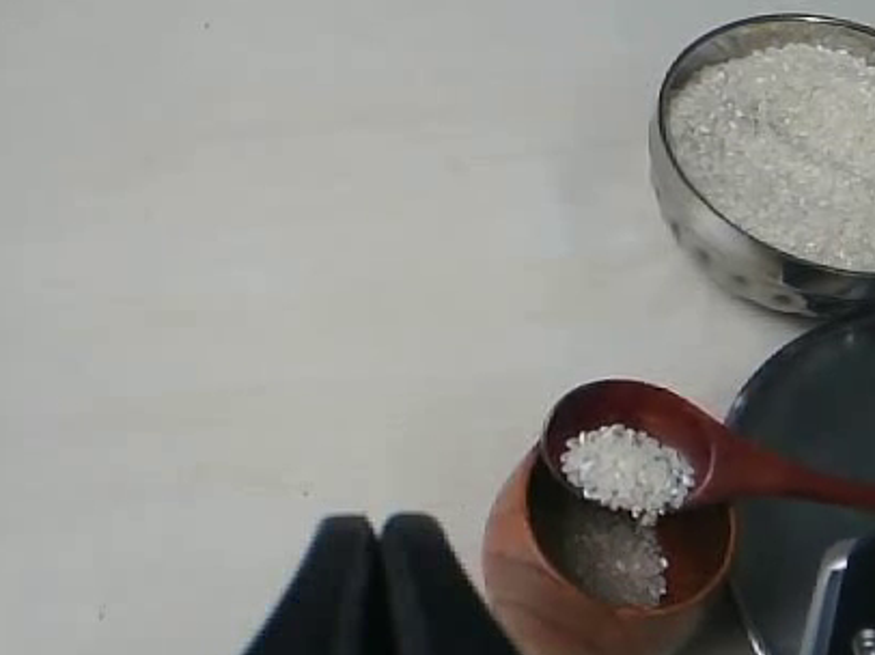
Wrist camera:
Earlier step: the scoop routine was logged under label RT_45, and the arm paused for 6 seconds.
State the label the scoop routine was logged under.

RT_45

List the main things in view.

Metal bowl, white grains, spoon, wooden cup, dark round dish, gripper

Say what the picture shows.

A reddish-brown spoon holding white grains is over a wooden cup on a pale surface, with a metal bowl of similar grains and a dark round dish nearby.

Does the TCP fall short of the spoon at (757, 470) after 4 in along its heading?

yes

Where is the spoon at (757, 470) left-right relative to the gripper fingers, and how far? [inches]

4.7 in right

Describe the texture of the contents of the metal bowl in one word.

Grainy

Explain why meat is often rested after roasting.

Resting helps the meat keep more of its juices when it is cut.

